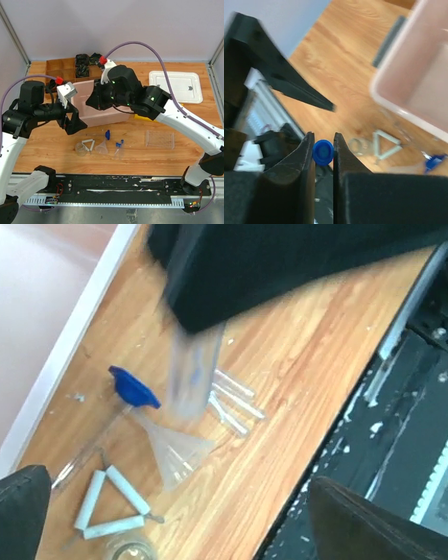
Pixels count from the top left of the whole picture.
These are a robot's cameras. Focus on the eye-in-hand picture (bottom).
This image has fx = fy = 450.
Are the gripper fingertips closer than 57 centimeters to the blue-tipped rod at (130, 389)? Reply YES or NO.
=> YES.
